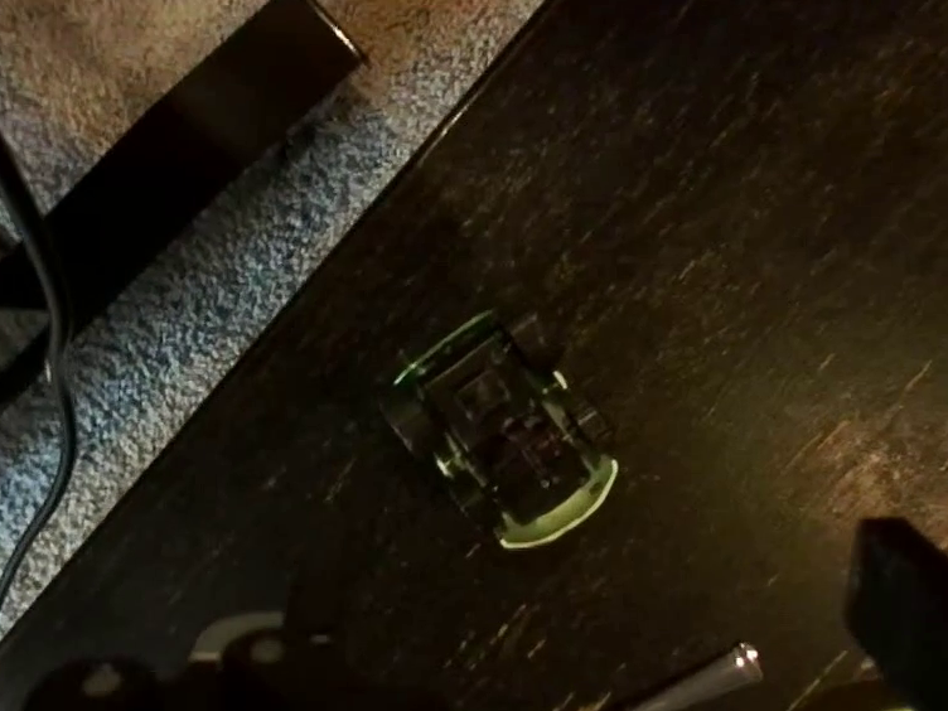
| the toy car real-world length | 90 mm |
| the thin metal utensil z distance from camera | 388 mm |
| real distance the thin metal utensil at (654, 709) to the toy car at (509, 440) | 135 mm |
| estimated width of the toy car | 60 mm |
